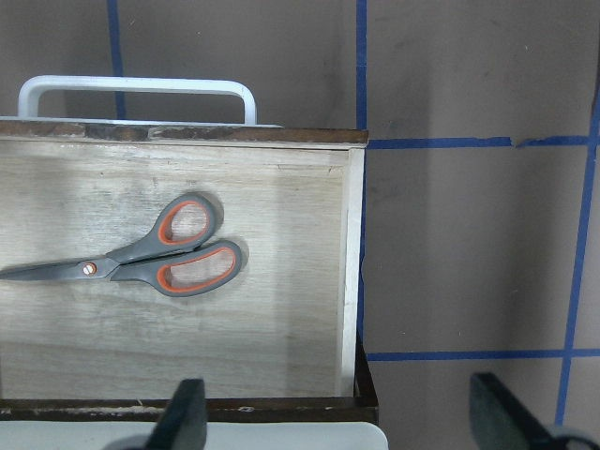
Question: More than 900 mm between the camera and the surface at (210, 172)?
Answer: no

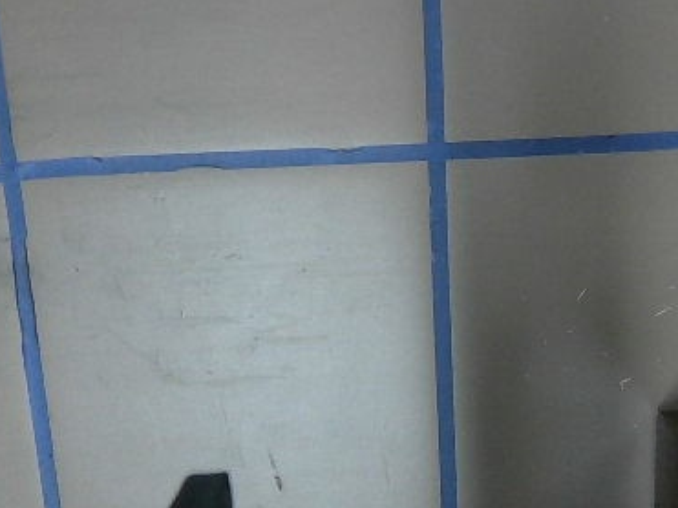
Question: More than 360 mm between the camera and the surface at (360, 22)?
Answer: yes

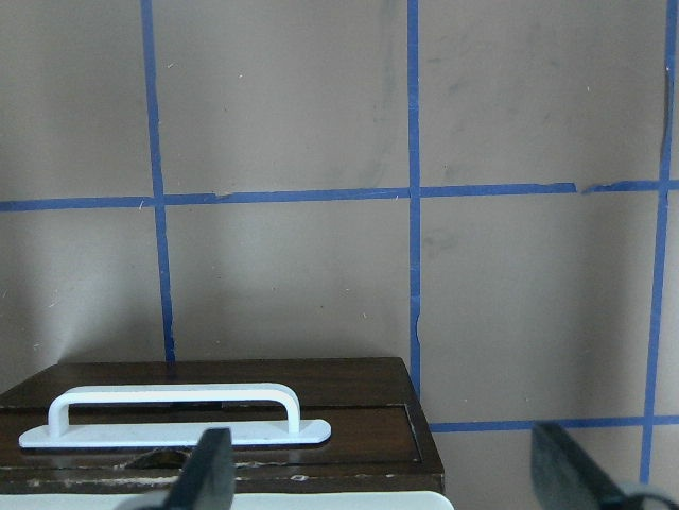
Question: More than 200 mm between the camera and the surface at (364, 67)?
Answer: yes

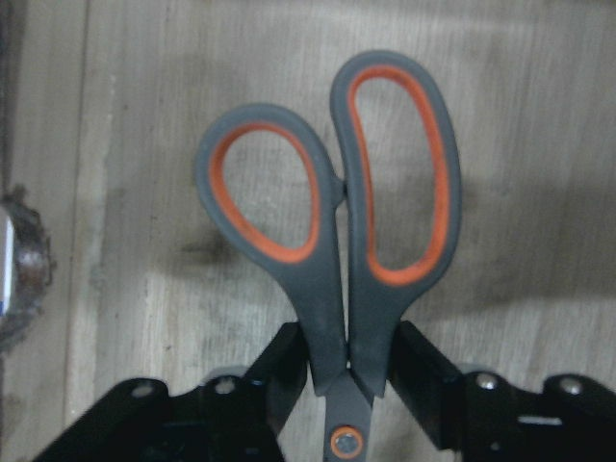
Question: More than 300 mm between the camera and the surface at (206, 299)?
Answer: no

